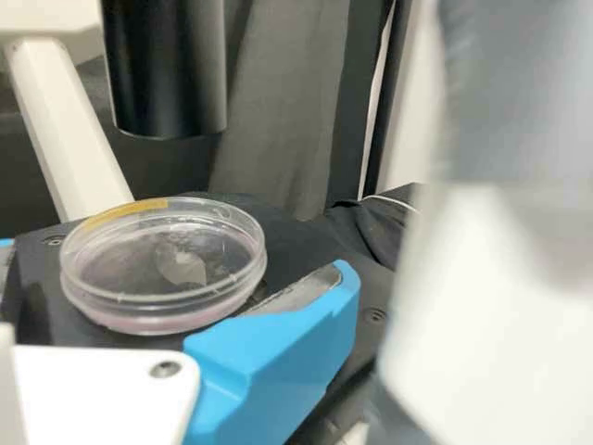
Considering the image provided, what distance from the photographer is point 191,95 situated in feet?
0.484

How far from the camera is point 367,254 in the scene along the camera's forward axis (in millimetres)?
581

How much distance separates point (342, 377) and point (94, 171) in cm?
20.3

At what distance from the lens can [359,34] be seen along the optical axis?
2.458 feet

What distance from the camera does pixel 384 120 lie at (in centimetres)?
84.2

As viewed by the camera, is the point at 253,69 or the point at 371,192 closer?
the point at 253,69

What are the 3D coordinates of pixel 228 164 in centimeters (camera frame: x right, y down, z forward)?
(-11.3, -9.5, 69.2)

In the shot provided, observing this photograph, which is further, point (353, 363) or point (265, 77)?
point (265, 77)

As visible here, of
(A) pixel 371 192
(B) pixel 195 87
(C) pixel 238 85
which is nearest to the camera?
(B) pixel 195 87

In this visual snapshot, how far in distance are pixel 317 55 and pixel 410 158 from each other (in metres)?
0.283

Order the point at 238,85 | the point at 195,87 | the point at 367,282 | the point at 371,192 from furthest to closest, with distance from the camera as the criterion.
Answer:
the point at 371,192 → the point at 238,85 → the point at 367,282 → the point at 195,87

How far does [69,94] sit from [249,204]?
0.137 metres

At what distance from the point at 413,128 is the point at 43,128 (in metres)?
0.695

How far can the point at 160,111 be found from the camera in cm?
14.7

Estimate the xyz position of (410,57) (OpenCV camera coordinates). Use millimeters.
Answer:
(216, -310, 794)

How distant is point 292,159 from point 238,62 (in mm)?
194

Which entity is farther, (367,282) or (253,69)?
(253,69)

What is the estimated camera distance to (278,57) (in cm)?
67.7

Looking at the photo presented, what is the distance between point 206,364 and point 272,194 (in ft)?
2.278

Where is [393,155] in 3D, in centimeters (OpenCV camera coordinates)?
(20.2, -13.9, 87.2)

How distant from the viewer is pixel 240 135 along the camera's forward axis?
0.687m

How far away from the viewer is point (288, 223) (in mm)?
267

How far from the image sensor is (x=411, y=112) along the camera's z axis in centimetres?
81.8
